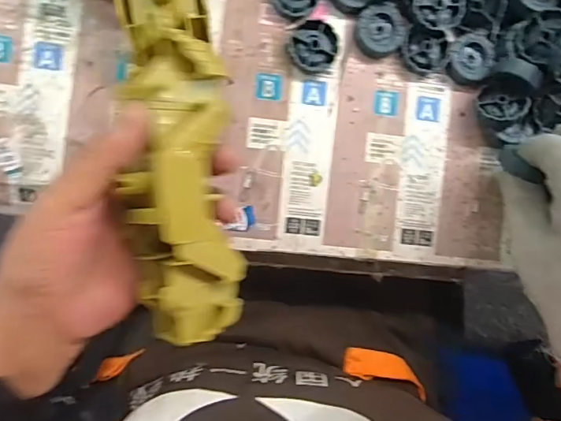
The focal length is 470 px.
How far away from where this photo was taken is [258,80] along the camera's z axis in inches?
14.63

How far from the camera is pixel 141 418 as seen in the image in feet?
0.92

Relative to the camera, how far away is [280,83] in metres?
0.37

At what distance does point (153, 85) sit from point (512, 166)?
0.27 m

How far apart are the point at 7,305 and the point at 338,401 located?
206mm

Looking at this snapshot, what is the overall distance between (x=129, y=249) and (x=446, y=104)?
275 millimetres

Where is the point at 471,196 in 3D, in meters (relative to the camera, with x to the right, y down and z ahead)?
(0.161, -0.012, 0.394)

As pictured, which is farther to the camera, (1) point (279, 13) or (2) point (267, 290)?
(2) point (267, 290)

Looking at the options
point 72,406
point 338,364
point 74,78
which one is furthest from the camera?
point 338,364

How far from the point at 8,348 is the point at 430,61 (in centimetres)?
34.8

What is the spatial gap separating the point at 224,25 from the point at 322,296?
25.7cm

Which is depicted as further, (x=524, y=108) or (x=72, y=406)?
(x=524, y=108)

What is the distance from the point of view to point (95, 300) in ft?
0.87

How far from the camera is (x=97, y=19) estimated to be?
35.8cm

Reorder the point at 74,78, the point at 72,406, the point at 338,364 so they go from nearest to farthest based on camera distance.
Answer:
the point at 72,406 → the point at 74,78 → the point at 338,364

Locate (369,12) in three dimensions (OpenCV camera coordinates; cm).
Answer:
(7.0, -15.6, 37.0)

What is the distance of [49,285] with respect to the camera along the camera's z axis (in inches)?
9.73

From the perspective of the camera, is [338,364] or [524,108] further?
[338,364]

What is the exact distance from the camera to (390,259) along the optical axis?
1.273 feet

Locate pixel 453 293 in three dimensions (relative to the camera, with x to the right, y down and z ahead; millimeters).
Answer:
(188, 90, 509)

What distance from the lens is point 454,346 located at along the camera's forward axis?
20.25 inches

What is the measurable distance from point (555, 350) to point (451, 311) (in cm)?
17.8

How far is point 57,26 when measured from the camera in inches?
14.07
